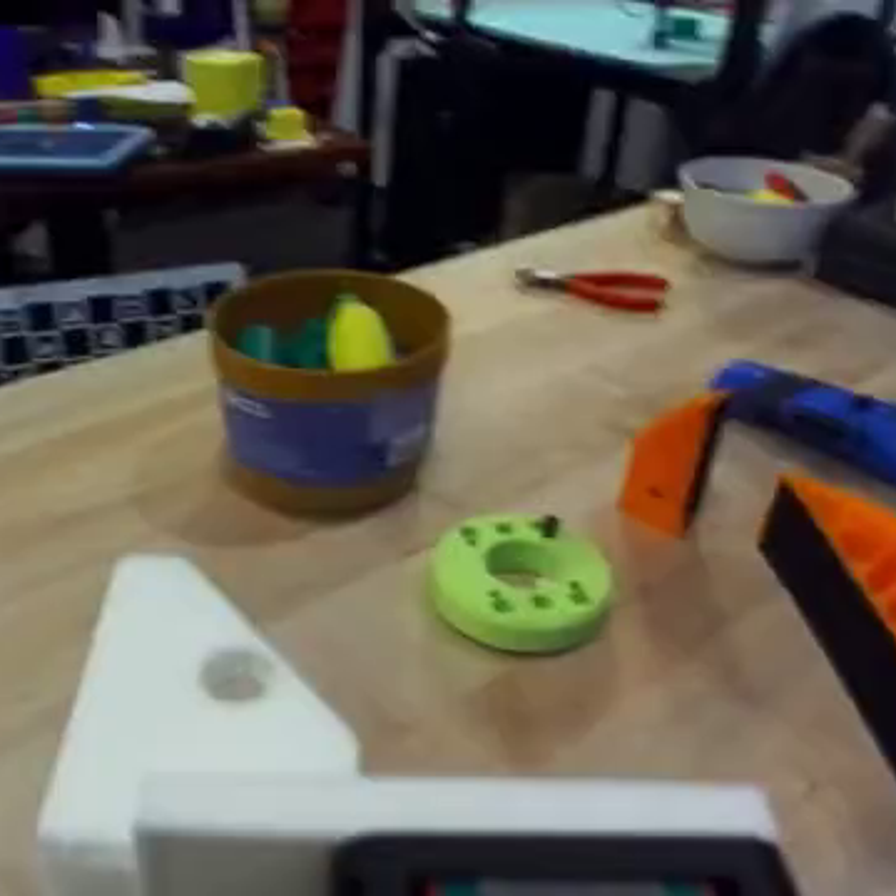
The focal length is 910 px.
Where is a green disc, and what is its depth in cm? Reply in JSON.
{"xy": [518, 576], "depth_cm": 46.5}
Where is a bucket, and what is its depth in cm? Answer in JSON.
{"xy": [332, 431], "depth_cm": 47.1}
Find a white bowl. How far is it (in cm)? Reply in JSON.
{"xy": [757, 232], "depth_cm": 81.2}
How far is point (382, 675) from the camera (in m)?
0.410
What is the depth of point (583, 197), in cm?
219.5
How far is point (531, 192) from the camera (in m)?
2.248
